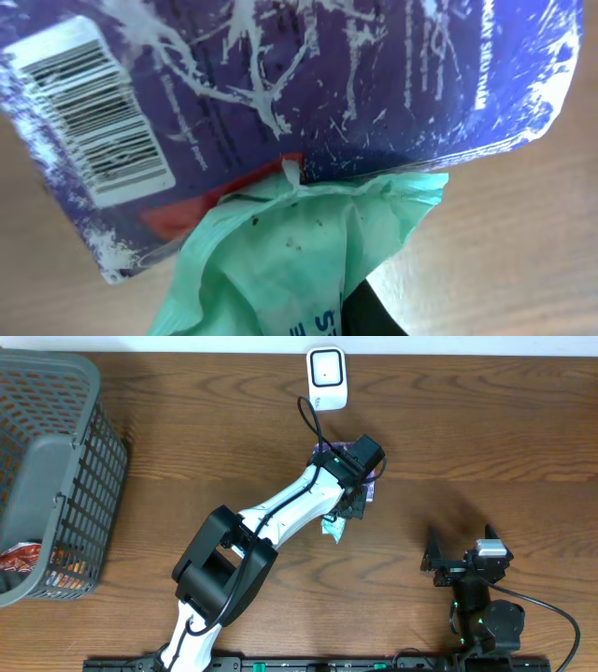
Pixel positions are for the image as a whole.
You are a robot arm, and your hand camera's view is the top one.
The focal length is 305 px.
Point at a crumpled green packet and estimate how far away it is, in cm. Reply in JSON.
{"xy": [291, 252], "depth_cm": 7.0}
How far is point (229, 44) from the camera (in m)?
0.066
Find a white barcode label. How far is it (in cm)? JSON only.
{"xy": [93, 111], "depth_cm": 7.0}
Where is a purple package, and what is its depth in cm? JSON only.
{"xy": [309, 84], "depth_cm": 7.2}
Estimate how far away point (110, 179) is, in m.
0.078
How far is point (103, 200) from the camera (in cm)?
8.0
